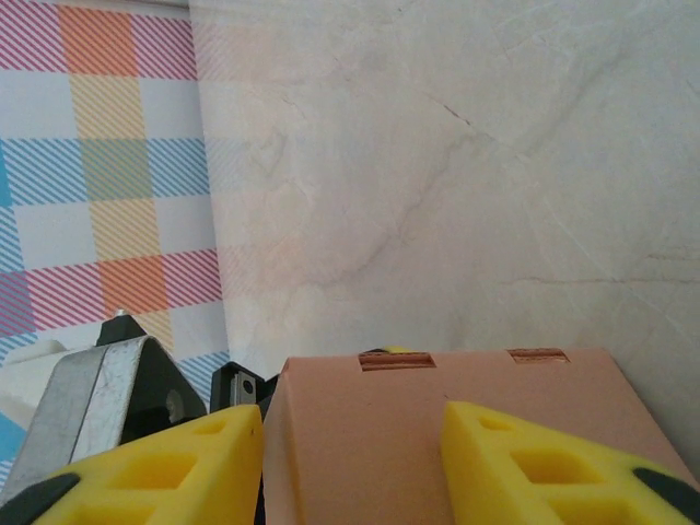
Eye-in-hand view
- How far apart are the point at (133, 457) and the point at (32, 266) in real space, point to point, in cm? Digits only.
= 65.1
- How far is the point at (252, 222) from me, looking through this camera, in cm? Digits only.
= 45.6
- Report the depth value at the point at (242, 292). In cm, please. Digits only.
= 53.8
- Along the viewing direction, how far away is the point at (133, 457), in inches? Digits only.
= 2.7
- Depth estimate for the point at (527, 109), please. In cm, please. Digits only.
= 14.6
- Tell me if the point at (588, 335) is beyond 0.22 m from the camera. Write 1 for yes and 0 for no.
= 0
